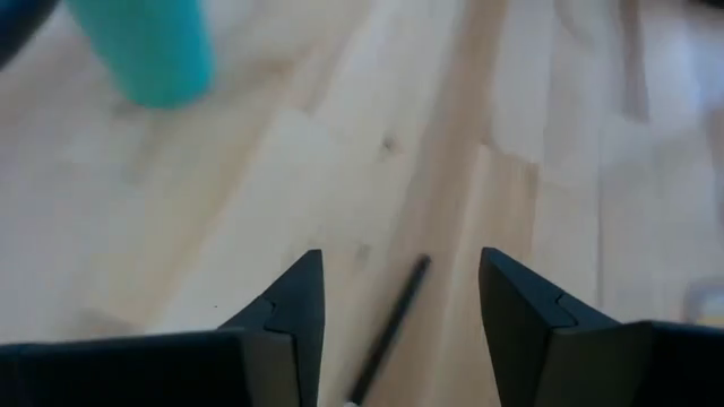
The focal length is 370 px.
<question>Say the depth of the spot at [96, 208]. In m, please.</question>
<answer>0.189</answer>
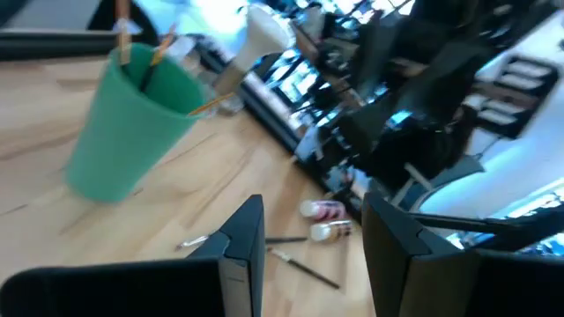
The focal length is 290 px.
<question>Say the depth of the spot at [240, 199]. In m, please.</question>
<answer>0.402</answer>
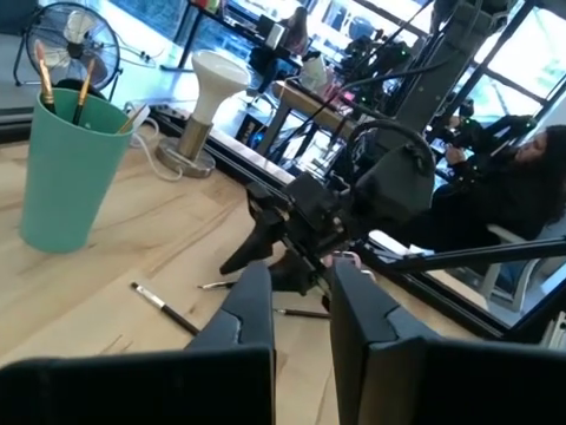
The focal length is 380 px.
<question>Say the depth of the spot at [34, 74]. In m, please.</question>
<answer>2.507</answer>
